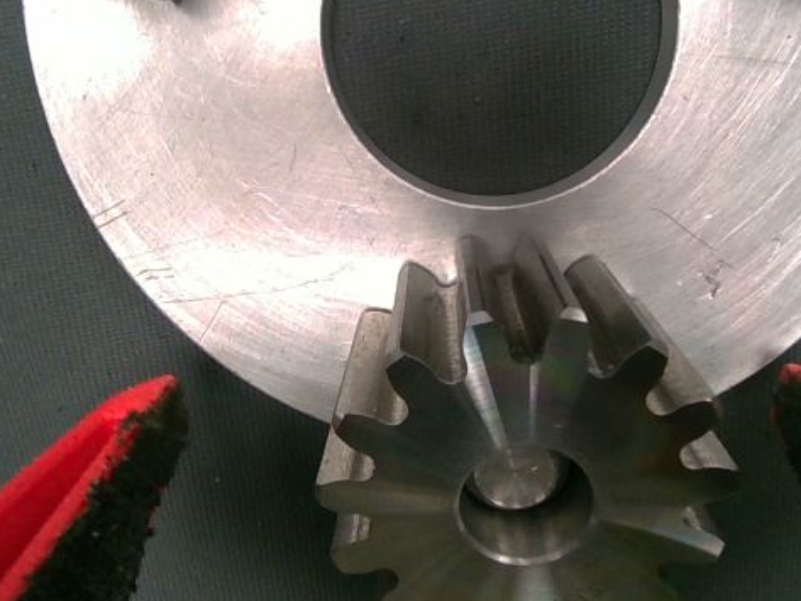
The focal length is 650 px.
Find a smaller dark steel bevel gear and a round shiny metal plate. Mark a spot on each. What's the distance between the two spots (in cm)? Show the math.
Smaller dark steel bevel gear: pixel (503, 471), depth ≈ 8.5 cm
Round shiny metal plate: pixel (784, 149), depth ≈ 9.7 cm
Difference across the image ≈ 6.1 cm
Depth difference = 9.7 - 8.5 = 1.2 cm
Straight-line distance = sqrt(difference across the image^2 + depth difference^2) = sqrt(6.1^2 + 1.2^2) = 6.2 cm
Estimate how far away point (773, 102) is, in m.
0.095
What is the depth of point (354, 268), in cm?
10.3
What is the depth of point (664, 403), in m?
0.078
